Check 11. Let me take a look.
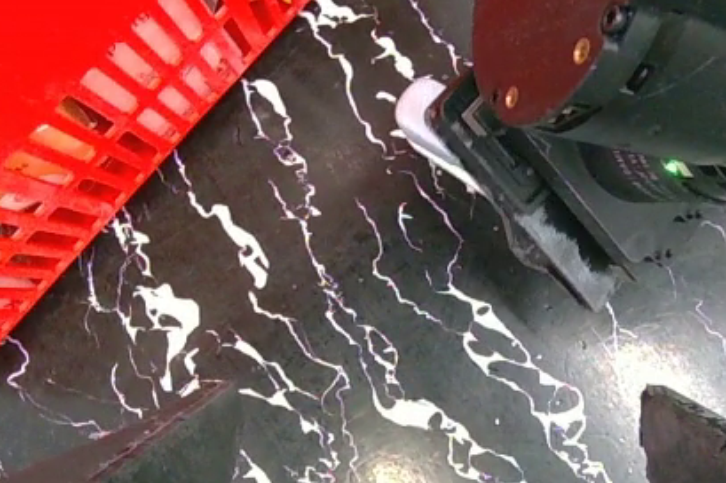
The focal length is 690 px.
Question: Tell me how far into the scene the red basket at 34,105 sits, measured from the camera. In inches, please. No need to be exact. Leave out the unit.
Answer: 10

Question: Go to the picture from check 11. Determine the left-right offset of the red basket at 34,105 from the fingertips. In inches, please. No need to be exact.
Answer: 6 to the left

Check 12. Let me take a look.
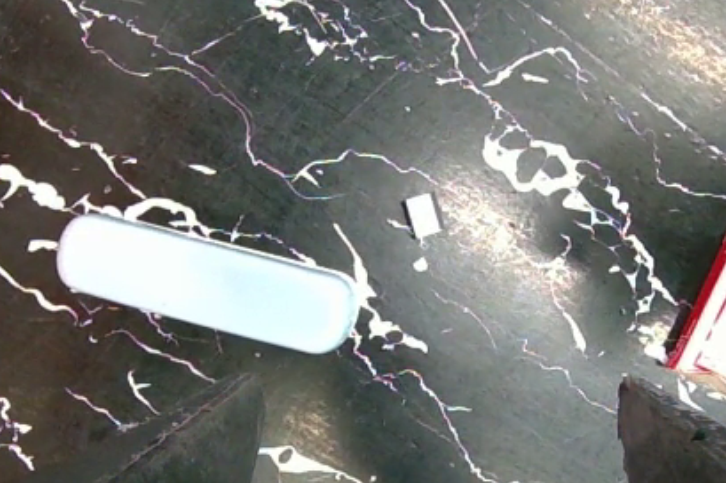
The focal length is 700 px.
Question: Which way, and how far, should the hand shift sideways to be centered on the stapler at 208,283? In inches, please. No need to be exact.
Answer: 3 to the left

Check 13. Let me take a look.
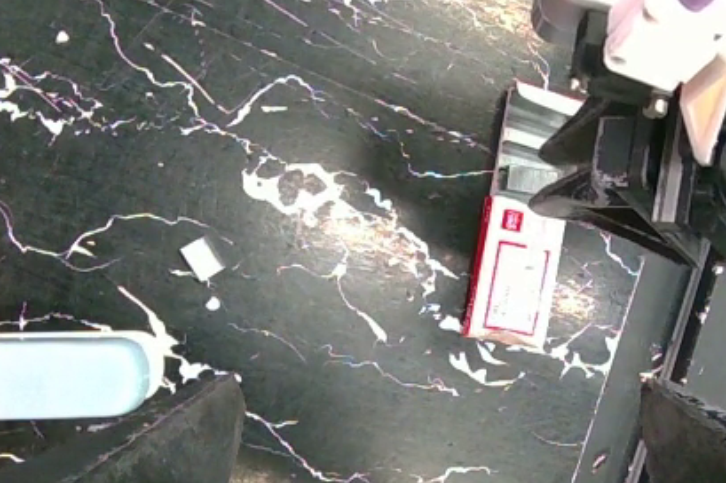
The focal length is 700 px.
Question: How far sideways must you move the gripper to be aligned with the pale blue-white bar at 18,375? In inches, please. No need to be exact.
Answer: 6 to the left

